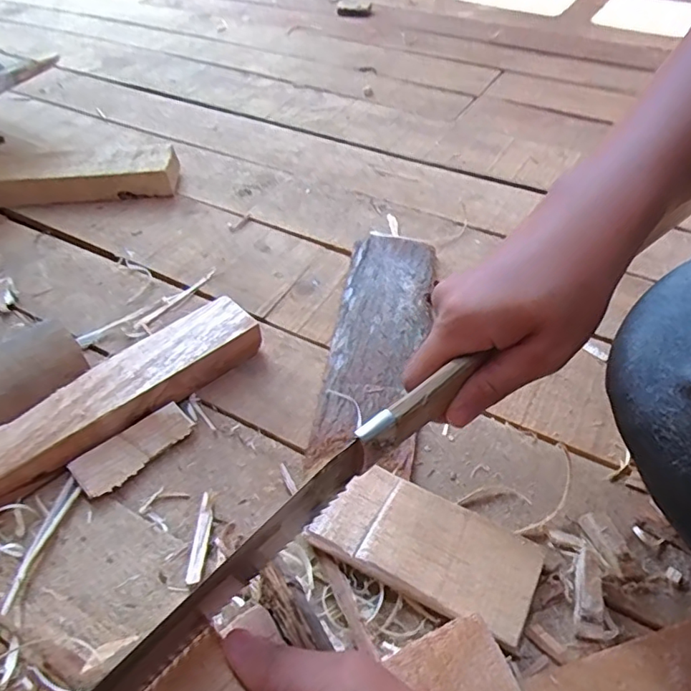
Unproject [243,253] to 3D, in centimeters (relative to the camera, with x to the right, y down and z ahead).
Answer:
(-9.7, -8.7, 53.6)

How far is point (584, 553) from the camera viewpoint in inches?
11.93

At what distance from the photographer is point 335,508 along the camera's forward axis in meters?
0.323

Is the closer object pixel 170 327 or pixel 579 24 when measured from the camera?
pixel 170 327

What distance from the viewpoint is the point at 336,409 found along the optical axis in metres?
0.384

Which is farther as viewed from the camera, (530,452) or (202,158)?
(202,158)

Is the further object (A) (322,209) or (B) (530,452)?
(A) (322,209)

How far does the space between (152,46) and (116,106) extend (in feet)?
0.705

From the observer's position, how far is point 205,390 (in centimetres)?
42.1

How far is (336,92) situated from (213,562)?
2.142ft

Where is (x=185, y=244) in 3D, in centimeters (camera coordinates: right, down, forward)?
(-15.4, -9.7, 54.6)

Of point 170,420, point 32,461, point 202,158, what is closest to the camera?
point 32,461

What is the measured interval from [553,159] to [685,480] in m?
0.504

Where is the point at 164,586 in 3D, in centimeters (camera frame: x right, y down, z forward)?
(-10.6, 14.2, 32.2)

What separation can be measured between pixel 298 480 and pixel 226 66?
72.5cm

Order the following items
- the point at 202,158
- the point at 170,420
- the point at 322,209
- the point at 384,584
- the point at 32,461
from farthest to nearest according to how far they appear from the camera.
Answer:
the point at 202,158 > the point at 322,209 > the point at 170,420 > the point at 32,461 > the point at 384,584

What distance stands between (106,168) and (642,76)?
0.699 metres

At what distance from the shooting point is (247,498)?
1.178ft

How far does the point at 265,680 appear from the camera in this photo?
0.197 m

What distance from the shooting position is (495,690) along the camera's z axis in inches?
9.85

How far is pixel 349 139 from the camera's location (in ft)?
2.219

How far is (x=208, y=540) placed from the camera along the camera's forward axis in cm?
33.5

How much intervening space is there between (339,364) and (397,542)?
5.78 inches
